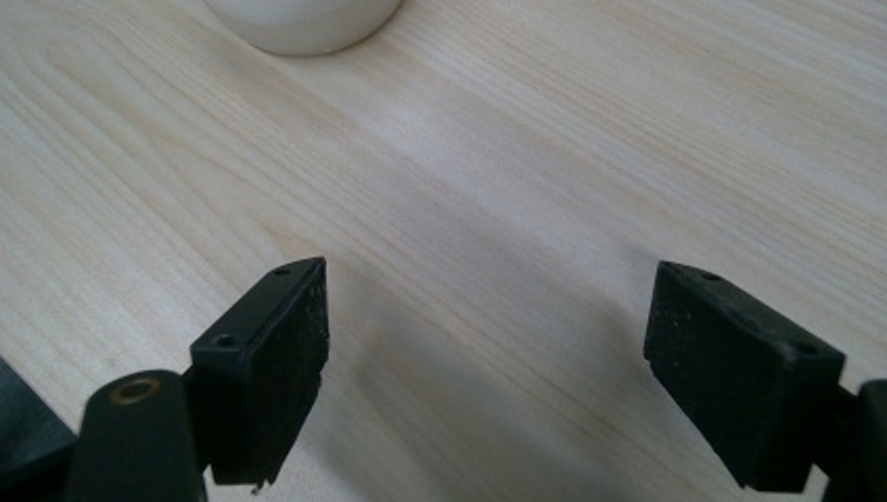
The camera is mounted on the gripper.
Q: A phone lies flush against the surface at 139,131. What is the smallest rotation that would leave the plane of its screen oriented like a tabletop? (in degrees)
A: 0
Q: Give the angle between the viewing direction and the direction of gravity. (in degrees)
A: 16
